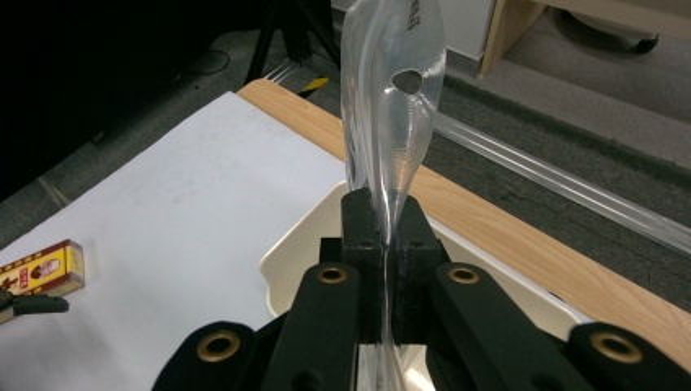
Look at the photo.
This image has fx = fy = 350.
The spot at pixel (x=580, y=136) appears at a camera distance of 119.1 centimeters.
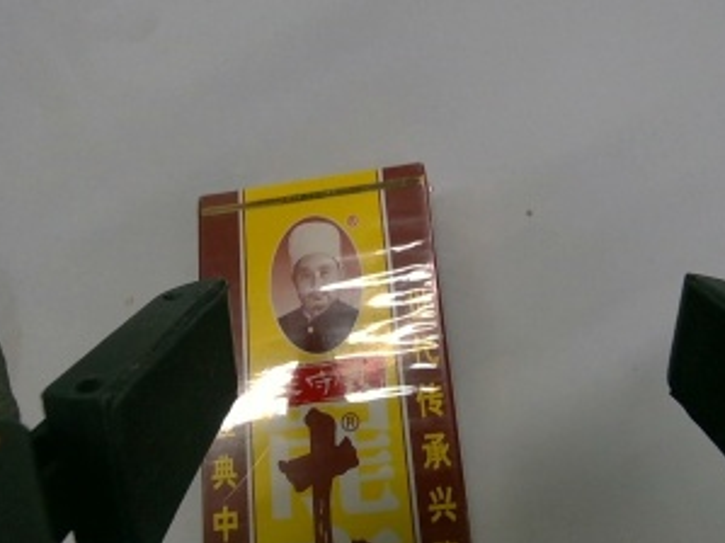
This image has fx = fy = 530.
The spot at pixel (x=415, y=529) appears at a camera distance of 10.6 centimeters.
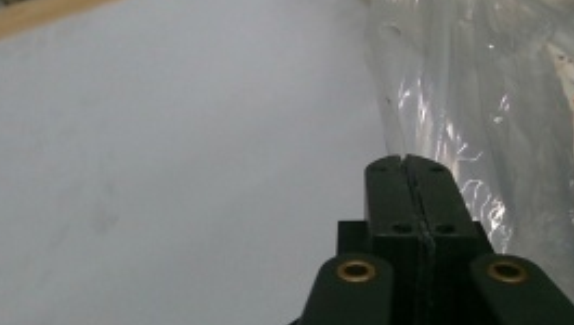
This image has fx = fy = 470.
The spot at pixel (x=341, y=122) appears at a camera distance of 27.6 centimeters.
